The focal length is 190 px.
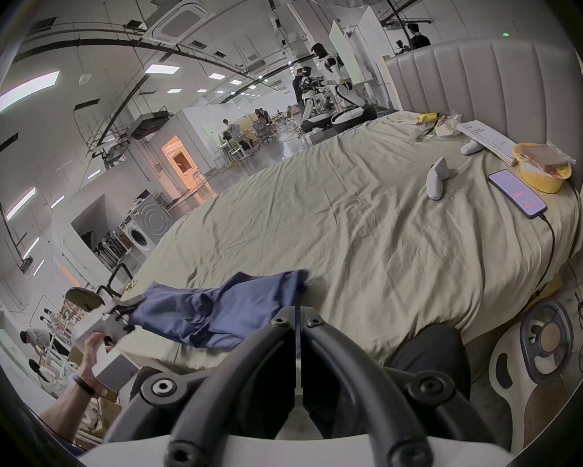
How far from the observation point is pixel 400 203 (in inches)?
14.92

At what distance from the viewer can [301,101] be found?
11.825 ft

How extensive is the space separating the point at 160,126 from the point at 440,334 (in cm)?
869.8

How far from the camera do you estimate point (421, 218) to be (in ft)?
1.054

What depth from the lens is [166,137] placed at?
5843 mm

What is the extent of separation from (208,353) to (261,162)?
170.49 inches

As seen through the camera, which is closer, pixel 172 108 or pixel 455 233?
pixel 455 233

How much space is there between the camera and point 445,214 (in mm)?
292

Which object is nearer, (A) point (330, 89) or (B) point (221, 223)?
(B) point (221, 223)

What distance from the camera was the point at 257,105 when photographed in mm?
6129

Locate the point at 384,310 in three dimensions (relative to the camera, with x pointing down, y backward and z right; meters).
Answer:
(0.111, -0.239, 0.133)

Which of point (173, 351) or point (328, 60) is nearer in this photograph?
point (173, 351)

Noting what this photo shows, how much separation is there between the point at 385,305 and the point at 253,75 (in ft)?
27.499

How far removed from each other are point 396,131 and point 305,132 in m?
3.499

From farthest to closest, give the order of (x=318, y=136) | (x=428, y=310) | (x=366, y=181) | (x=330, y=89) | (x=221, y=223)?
(x=318, y=136) > (x=330, y=89) > (x=221, y=223) > (x=366, y=181) > (x=428, y=310)

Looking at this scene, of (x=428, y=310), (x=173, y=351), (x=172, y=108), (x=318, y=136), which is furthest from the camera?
(x=172, y=108)

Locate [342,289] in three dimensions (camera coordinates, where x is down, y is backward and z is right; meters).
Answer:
(0.093, -0.302, 0.085)

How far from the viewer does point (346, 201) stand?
48.2cm

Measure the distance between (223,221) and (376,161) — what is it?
65.1 centimetres

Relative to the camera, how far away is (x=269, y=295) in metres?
0.310

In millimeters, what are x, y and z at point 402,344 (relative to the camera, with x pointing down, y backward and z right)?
(145, -192, 142)

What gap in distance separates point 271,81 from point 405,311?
8.055 m

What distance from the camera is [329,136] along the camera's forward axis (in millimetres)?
3087
